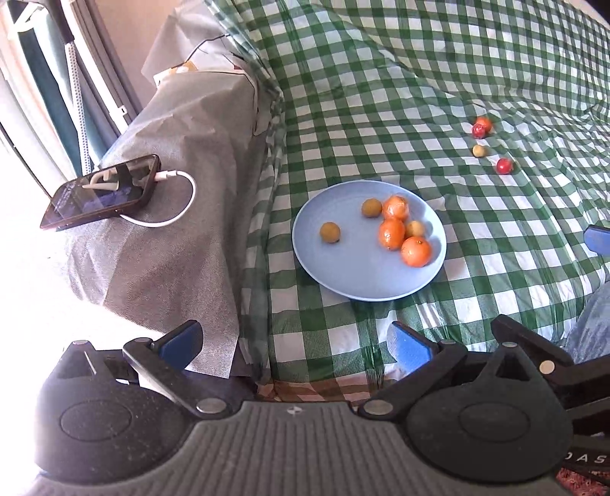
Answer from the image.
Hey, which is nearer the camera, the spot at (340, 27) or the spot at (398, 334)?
The spot at (398, 334) is nearer.
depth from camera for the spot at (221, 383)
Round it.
Depth: 24 cm.
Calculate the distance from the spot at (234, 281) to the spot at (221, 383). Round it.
Approximately 12 cm.
